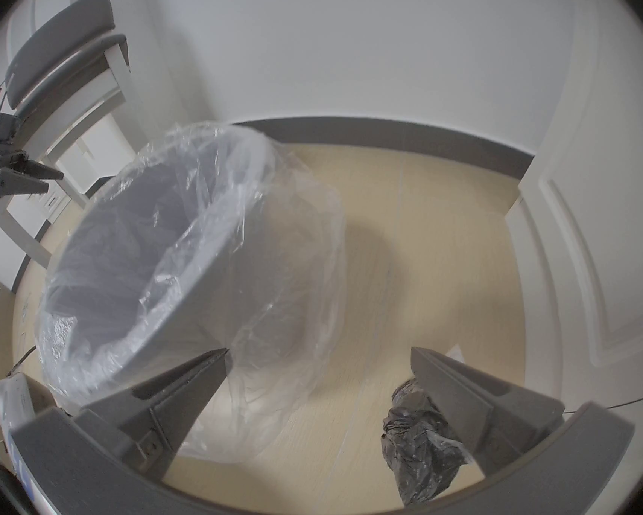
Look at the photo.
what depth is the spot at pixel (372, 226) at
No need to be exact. Roughly 37cm from the viewpoint.
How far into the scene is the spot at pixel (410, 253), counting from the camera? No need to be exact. It's 33cm away.
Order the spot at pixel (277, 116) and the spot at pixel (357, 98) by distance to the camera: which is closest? The spot at pixel (357, 98) is nearer.
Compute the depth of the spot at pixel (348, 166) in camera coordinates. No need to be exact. About 49cm.
